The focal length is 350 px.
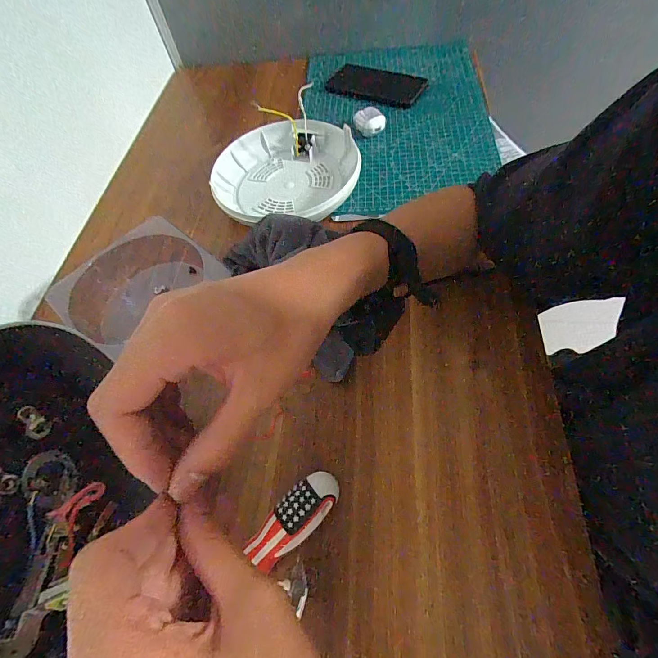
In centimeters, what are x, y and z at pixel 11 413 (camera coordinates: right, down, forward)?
(-19.8, 5.3, 22.1)

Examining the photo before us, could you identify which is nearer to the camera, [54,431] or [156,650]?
[156,650]

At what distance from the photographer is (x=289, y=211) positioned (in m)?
0.485

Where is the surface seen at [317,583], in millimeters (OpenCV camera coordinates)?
(-9, 200, 279)

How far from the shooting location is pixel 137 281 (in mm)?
447

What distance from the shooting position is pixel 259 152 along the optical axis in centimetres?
54.1

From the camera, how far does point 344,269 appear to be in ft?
0.705

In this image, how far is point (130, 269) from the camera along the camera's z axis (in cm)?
44.2

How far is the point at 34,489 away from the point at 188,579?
0.421 feet

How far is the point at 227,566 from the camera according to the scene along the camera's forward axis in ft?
0.489

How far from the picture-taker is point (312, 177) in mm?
505

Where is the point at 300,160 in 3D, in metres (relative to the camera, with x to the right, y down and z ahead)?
(-0.042, -0.251, 0.528)

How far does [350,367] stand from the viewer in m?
0.352

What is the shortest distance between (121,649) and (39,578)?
128mm

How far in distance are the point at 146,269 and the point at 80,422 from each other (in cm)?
25.3

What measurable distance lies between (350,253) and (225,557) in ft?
0.576

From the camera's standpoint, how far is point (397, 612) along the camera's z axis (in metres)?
0.272

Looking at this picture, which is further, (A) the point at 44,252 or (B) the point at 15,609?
(A) the point at 44,252

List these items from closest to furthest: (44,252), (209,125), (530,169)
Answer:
(530,169), (44,252), (209,125)

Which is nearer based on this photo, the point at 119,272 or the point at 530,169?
the point at 530,169

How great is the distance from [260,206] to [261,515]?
379mm

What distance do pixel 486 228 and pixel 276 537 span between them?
0.316 metres

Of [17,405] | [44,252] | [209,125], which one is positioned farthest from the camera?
[209,125]
